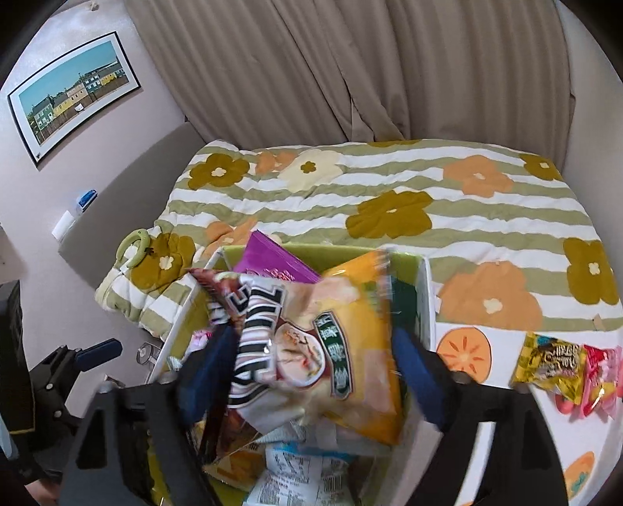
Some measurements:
Of point 414,118 and point 232,109, which sits deeper in the scene? point 232,109
Which sits closer to the camera, point 240,218 or point 396,247, in this frame? point 396,247
How much distance separates the camera from point 474,108? around 75.0 centimetres
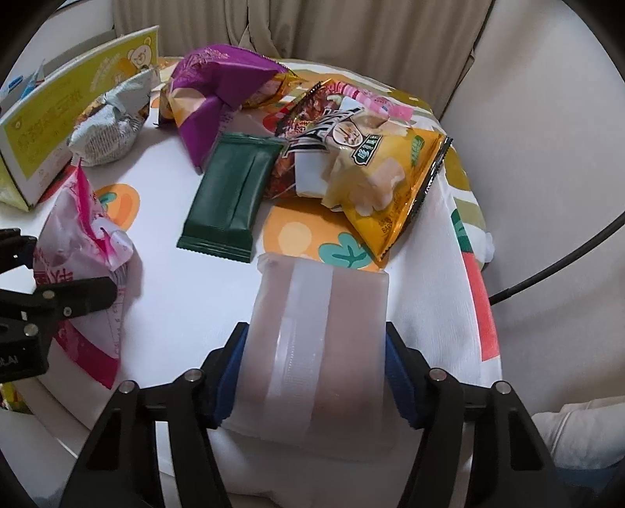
Of point 163,91 and point 502,159, which sits deeper in the scene? point 502,159
Which sits closer to the camera, point 293,220 or point 359,184, in this frame? point 359,184
How much distance separates the camera from point 347,95? around 17.1 centimetres
